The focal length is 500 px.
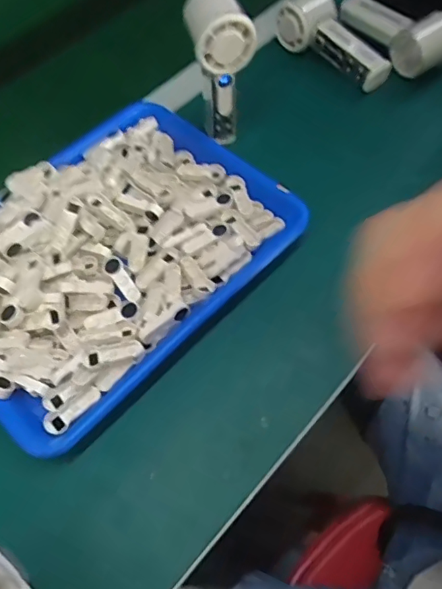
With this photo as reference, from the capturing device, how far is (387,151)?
2.439 feet

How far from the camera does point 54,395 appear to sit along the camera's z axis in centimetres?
42.5

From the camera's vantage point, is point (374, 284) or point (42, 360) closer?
point (374, 284)

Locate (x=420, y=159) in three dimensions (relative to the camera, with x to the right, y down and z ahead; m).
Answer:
(0.299, -0.203, 0.760)

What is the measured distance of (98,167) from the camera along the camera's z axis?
0.51m

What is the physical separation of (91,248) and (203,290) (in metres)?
0.12

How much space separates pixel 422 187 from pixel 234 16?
1.562 ft

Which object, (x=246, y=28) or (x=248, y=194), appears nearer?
(x=246, y=28)

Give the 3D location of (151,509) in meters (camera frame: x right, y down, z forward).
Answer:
(-0.054, 0.168, 0.391)

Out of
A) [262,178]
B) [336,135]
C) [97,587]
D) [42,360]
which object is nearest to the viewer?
[97,587]

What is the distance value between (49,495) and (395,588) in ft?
1.16

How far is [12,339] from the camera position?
41.9 cm

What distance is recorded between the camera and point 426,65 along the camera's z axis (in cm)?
63.3

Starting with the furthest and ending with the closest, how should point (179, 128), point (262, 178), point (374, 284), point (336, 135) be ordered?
point (336, 135), point (179, 128), point (262, 178), point (374, 284)

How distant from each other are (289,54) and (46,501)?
0.58 meters

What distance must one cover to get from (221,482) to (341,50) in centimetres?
50.6

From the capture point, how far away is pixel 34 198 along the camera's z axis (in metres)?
0.48

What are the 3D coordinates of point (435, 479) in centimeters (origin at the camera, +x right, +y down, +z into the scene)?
(24.4, 21.0, 57.5)

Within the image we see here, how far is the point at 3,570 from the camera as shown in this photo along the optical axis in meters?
0.36

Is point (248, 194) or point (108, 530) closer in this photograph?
point (108, 530)

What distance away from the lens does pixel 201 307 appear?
44.9 centimetres

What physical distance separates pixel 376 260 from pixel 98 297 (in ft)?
0.96

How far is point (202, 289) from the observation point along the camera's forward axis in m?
0.46
